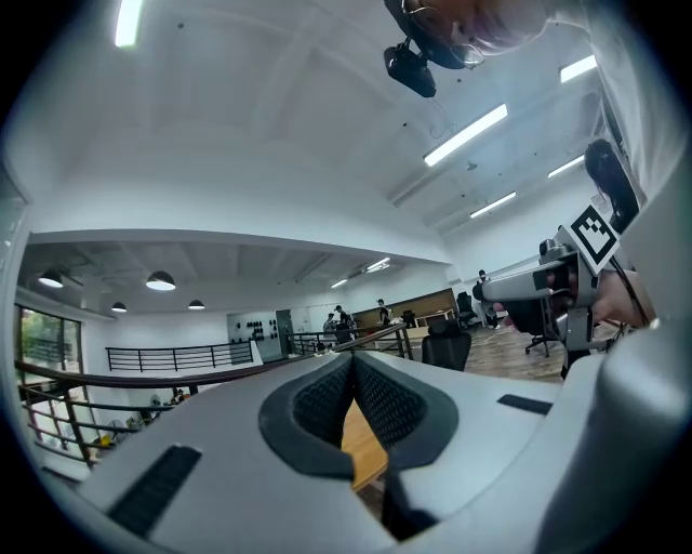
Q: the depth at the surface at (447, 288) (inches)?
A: 213.2
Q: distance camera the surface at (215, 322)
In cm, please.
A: 524.1
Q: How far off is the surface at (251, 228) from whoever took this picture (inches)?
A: 57.7
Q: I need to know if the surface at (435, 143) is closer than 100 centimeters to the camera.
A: No.
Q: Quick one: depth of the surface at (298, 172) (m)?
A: 2.126
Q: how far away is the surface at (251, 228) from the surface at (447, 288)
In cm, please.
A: 608.6
